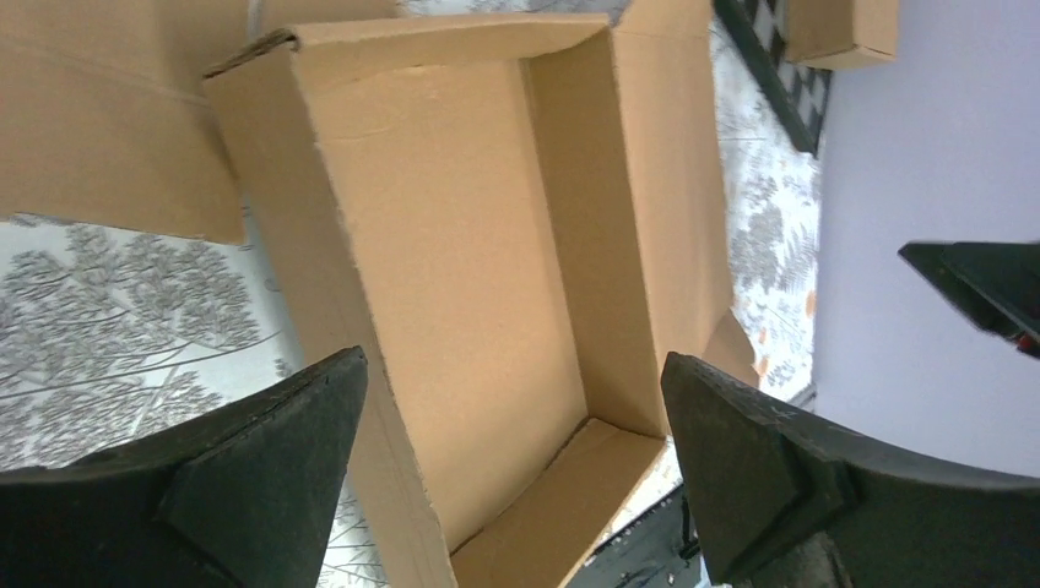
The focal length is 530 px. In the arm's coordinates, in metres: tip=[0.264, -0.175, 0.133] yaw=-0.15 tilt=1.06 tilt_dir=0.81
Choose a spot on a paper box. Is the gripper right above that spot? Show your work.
Paper box: pixel (496, 245)
Going straight down, the gripper lands at: (320, 327)
Offset right in the picture ≈ 0.104 m
Offset up in the picture ≈ 0.038 m
Picture right, in the arm's axes = (cos(yaw), sin(yaw)) = (cos(-0.15), sin(-0.15)) = (0.989, -0.149)
Picture up, in the arm's axes = (-sin(yaw), cos(yaw)) = (0.149, 0.989)
Move = offset right × picture right + offset up × picture up = 0.104 × (0.989, -0.149) + 0.038 × (0.149, 0.989) = (0.109, 0.022) m
Target = tip + move = (0.264, -0.175) + (0.109, 0.022) = (0.373, -0.153) m
Length of the move = √(0.109² + 0.022²) = 0.111 m
Lined up (within 0.02 m)? 0.111 ≥ 0.02, so no
